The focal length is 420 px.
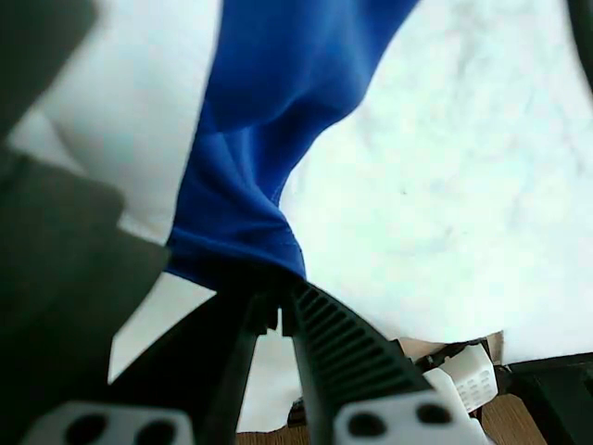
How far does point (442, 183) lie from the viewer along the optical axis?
0.514 feet

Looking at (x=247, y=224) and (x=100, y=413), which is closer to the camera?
(x=100, y=413)

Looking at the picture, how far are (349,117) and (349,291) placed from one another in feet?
0.295

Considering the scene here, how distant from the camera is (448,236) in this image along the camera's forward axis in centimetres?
17.9

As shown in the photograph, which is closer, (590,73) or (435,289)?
(590,73)

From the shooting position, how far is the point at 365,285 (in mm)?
191

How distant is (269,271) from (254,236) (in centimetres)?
1.2

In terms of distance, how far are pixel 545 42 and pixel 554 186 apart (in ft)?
0.219

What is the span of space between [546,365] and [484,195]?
0.201m

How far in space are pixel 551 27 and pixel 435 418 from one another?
0.377 ft

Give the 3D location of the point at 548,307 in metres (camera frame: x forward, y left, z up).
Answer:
(0.238, -0.143, -0.049)

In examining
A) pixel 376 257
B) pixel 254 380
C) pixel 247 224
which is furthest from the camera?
pixel 254 380

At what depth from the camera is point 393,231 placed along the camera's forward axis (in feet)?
0.557

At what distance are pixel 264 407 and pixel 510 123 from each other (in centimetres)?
20.6

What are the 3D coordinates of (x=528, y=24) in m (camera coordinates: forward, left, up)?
(0.120, -0.067, 0.057)

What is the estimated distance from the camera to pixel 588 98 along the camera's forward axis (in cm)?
14.3

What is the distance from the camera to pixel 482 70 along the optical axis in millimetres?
128

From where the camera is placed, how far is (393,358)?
9.5 cm

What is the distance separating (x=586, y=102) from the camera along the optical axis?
144 mm

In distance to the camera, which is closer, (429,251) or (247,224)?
(247,224)

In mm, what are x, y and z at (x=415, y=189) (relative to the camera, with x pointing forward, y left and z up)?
(156, -44, 12)

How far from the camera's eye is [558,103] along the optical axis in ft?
0.466

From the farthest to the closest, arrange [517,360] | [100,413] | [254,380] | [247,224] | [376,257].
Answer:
1. [517,360]
2. [254,380]
3. [376,257]
4. [247,224]
5. [100,413]
